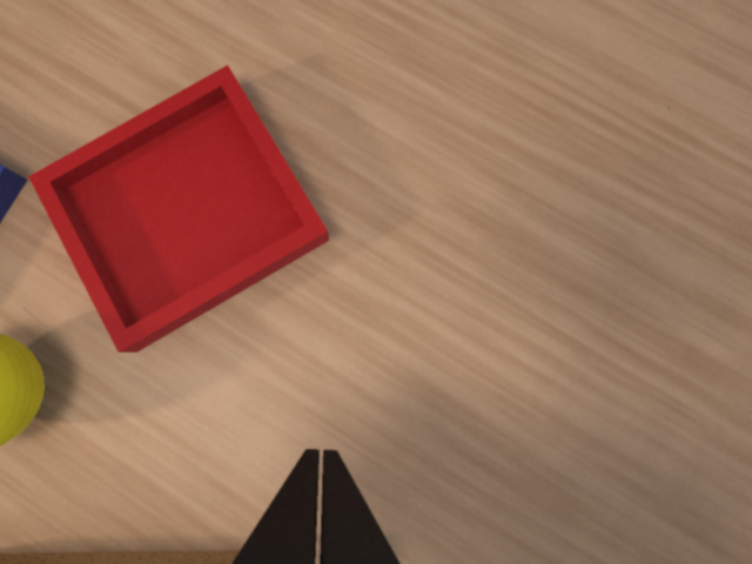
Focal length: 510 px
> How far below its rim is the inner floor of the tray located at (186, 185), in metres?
0.01 m
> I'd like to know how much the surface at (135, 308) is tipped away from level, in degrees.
0 deg
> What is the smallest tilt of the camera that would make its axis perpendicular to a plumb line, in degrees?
81 deg
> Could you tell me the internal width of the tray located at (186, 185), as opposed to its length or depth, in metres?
0.07 m
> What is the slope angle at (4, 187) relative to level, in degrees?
90 deg
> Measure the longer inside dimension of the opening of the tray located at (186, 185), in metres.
0.08 m
